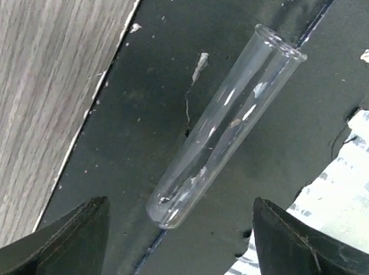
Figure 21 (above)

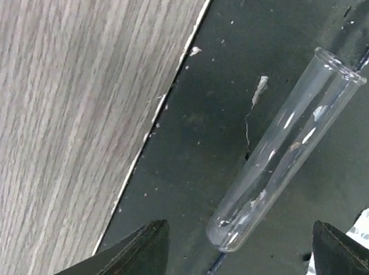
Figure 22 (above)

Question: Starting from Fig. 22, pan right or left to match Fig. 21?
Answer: Right.

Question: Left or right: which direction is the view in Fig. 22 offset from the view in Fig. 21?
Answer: Left.

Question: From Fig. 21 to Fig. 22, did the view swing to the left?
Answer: Yes.

